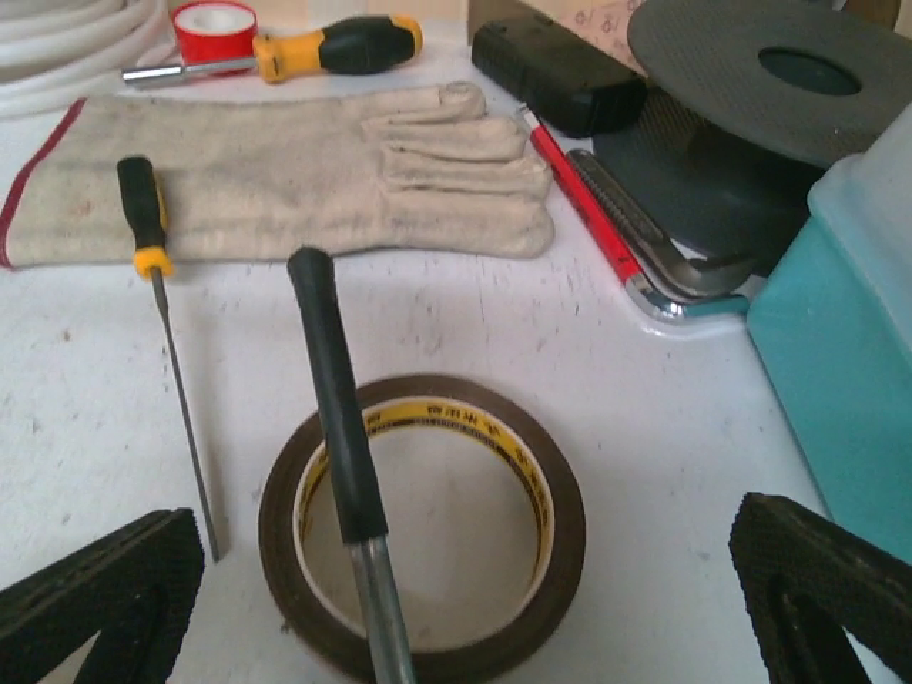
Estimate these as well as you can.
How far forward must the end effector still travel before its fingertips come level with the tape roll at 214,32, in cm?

31.5 cm

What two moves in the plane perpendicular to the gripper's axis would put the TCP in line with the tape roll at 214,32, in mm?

154 mm left, 90 mm up

